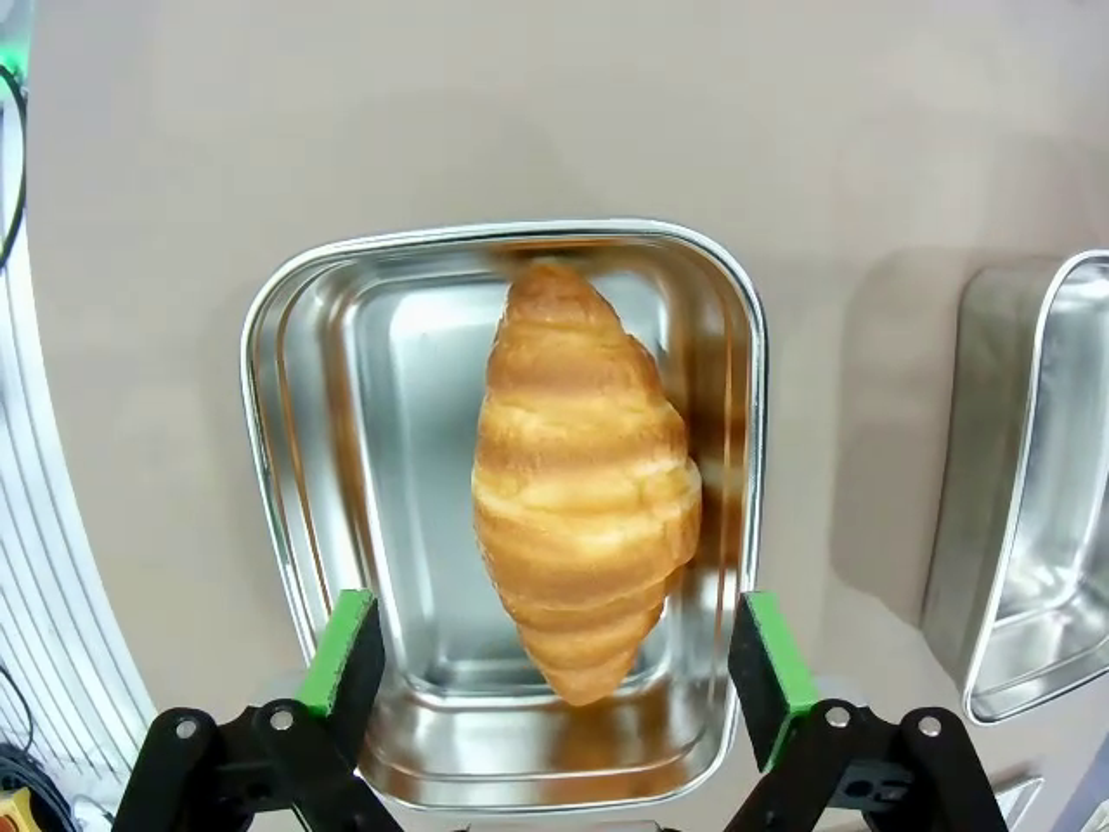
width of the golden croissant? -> Approximately 2.5 inches.
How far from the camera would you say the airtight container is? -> Approximately 5.8 inches.
